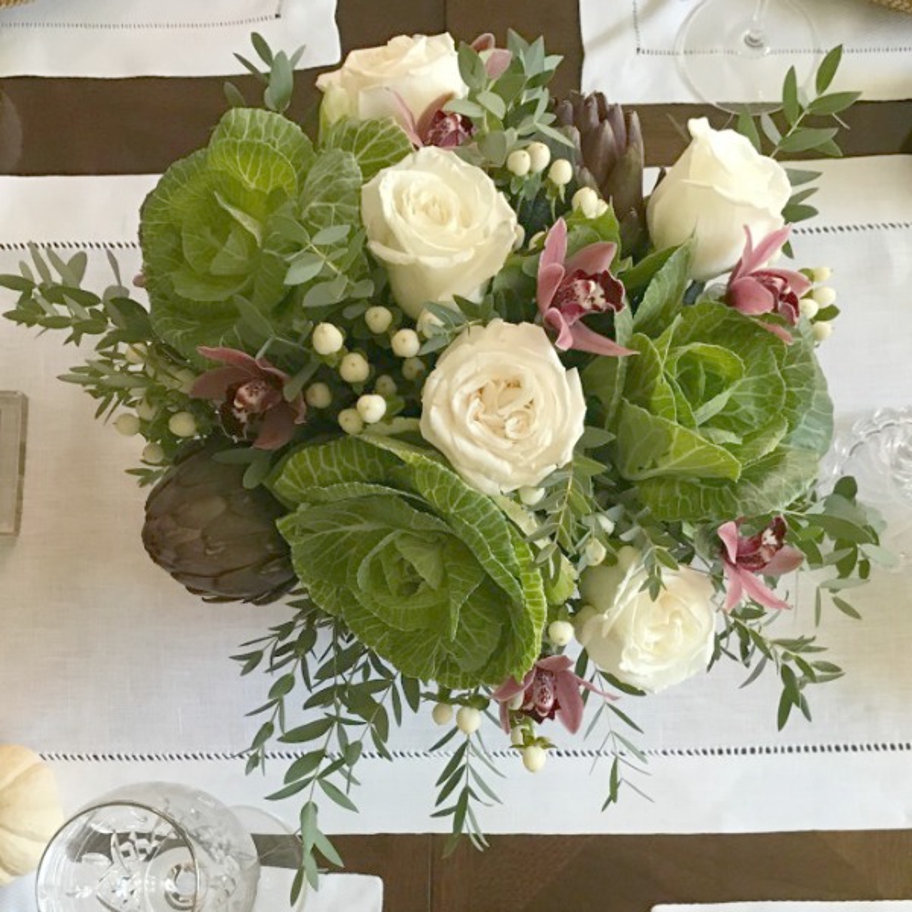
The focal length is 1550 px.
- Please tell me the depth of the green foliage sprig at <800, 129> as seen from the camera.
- Depth: 793 mm.
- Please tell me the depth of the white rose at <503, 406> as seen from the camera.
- Depth: 661 mm.
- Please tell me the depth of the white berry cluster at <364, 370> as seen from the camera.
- Depth: 712 mm.
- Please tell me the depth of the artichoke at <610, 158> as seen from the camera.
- Depth: 801 mm.
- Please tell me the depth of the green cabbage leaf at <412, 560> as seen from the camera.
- Depth: 691 mm.
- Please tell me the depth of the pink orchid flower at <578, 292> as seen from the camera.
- Depth: 684 mm.
